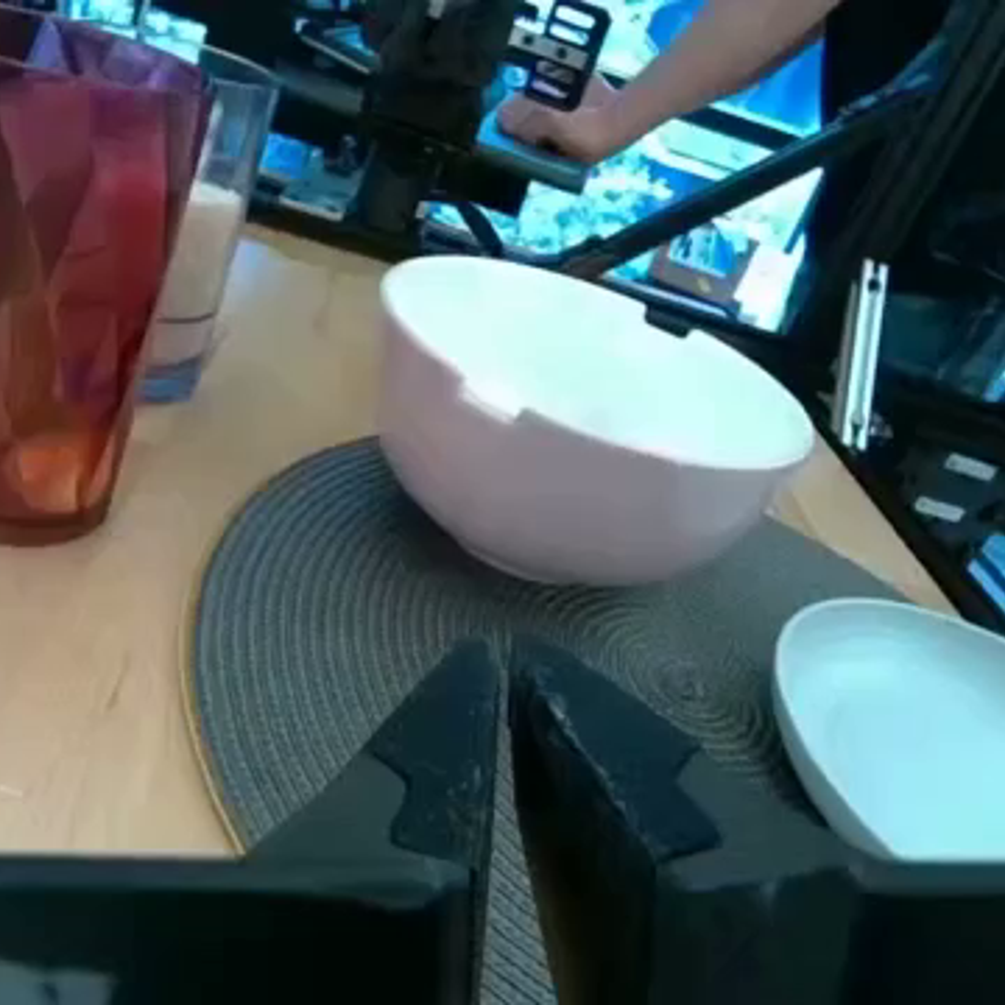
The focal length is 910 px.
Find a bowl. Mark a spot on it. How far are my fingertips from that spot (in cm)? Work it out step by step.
Where the fingertips would meet: at (493, 671), depth ~ 11.0 cm
Bowl: at (598, 445), depth ~ 29.5 cm
Forward = object depth - fingertip depth = 29.5 - 11.0 = 18.5 cm
Right of the fingertips ~ 5.1 cm
Down from the fingertips ~ -4.1 cm
Total distance = sqrt(forward**2 + right**2 + down**2) = sqrt(18.5**2 + 5.1**2 + (-4.1)**2) = 19.6 cm
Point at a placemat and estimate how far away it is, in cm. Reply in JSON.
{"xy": [341, 590], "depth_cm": 34.6}
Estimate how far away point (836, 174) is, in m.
0.729
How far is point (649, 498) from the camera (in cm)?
30.9
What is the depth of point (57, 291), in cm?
27.2
